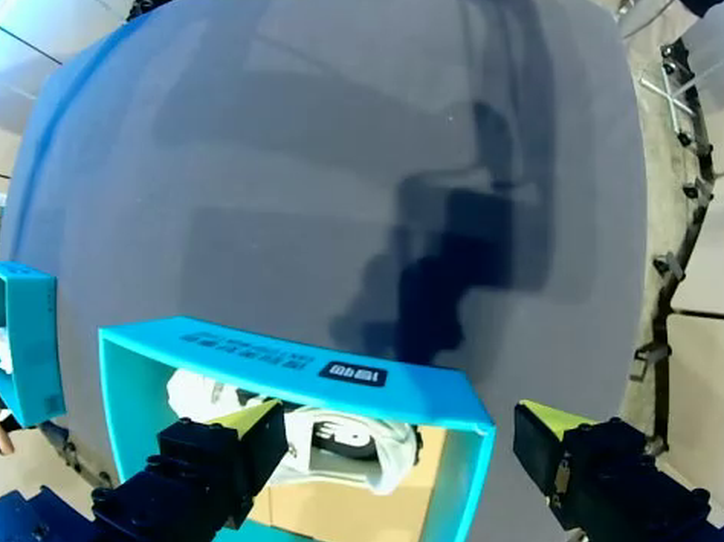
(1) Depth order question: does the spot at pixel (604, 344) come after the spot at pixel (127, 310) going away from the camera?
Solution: Nope.
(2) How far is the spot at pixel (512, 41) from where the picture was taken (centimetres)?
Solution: 33.4
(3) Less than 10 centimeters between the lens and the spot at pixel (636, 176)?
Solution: Nope.
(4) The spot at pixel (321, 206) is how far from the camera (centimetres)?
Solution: 35.9
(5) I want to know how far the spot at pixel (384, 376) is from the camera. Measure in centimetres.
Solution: 27.9
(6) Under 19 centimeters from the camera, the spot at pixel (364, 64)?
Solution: Nope.
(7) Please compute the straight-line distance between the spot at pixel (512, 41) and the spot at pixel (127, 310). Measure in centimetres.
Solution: 68.6
